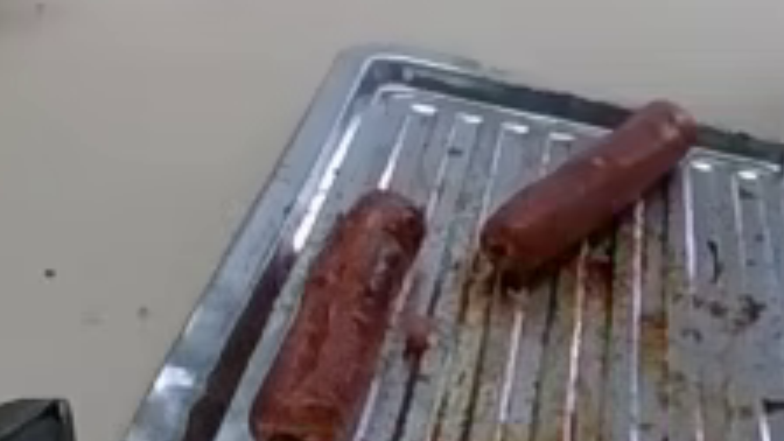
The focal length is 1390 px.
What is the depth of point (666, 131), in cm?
36.4
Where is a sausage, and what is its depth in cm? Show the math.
Position in the image: (309, 404)
Endpoints: (296, 311), (383, 348)
Size in pixels = √((383 - 296)² + (348 - 311)²) = 95 px
Real size ≈ 1.8 cm
Distance = focal length · real size / size in pixels = 1390 · 1.8 / 95 = 26.3 cm
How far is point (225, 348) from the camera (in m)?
0.264
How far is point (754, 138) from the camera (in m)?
0.392
